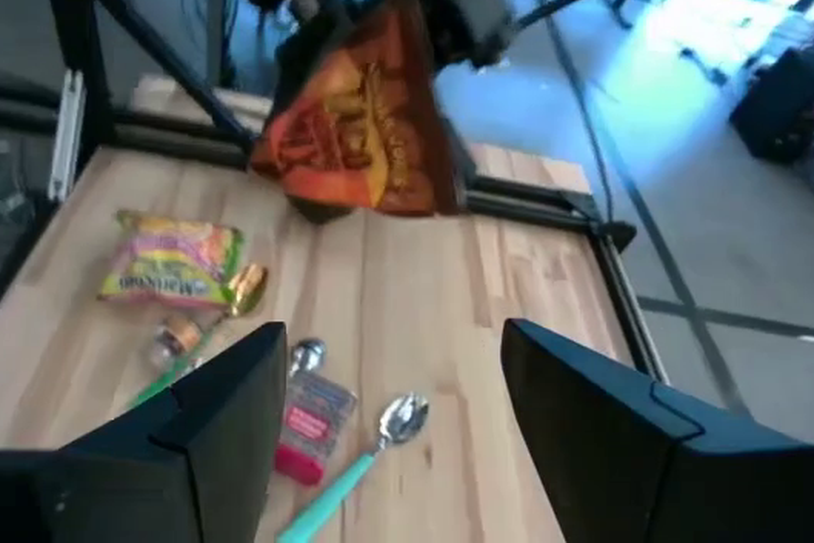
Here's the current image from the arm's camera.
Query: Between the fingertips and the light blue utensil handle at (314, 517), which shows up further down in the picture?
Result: the light blue utensil handle at (314, 517)
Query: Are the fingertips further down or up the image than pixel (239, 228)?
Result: down
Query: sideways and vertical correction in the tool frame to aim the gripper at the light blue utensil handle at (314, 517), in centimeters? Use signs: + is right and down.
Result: (-4.9, 29.8)
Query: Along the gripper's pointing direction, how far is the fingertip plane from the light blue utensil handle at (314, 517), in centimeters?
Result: 22.8
